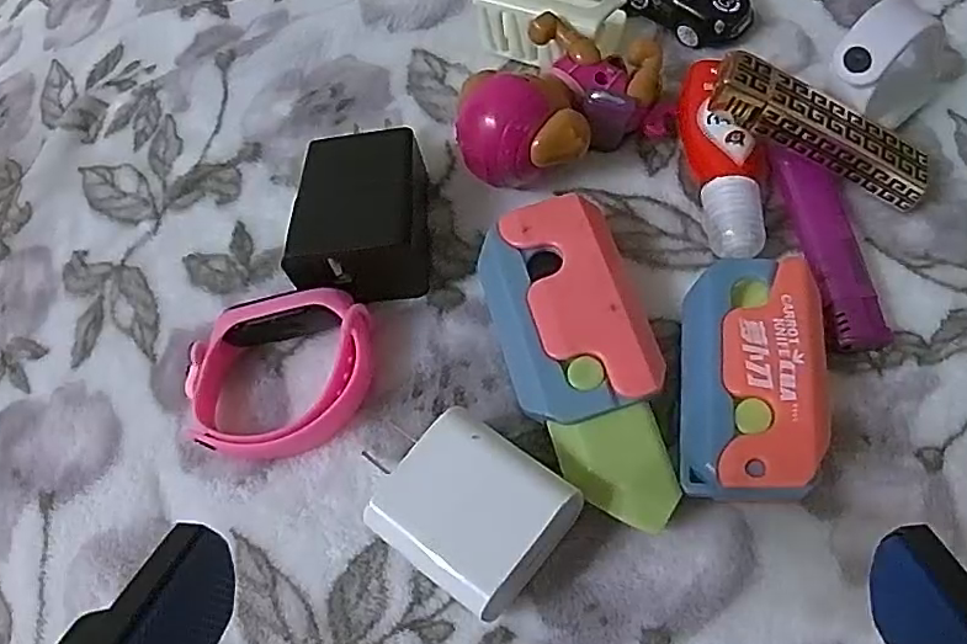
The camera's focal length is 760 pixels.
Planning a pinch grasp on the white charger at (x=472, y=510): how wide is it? ~4.5 cm
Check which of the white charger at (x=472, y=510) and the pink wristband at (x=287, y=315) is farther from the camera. the pink wristband
